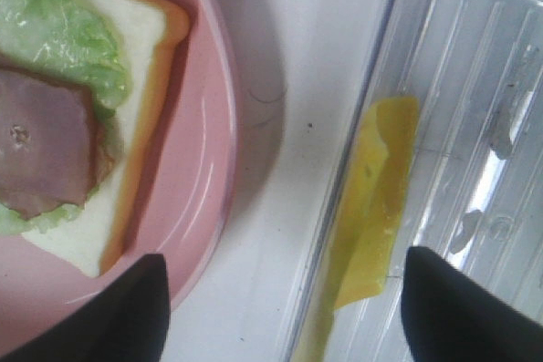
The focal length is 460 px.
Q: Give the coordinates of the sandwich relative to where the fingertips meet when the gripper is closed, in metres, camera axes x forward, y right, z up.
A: (0.036, -0.067, 0.071)
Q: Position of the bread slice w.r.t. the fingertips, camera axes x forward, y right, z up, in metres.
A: (0.034, -0.044, 0.078)
